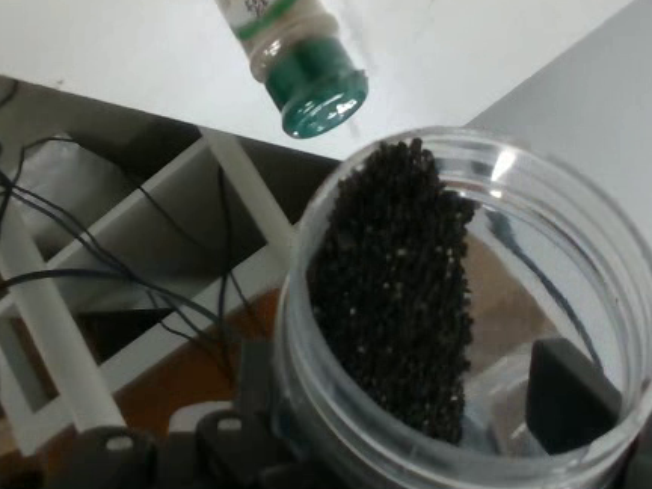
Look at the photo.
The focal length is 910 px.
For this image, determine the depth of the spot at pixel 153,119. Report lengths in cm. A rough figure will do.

153 cm or so.

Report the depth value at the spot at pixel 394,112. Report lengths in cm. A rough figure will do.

I'd say 68 cm.

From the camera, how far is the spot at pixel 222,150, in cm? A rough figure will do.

122 cm from the camera.

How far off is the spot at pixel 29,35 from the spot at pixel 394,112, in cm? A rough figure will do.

Looks like 35 cm.

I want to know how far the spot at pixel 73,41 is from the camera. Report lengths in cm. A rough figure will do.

It's roughly 40 cm from the lens.

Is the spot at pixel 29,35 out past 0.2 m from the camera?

Yes

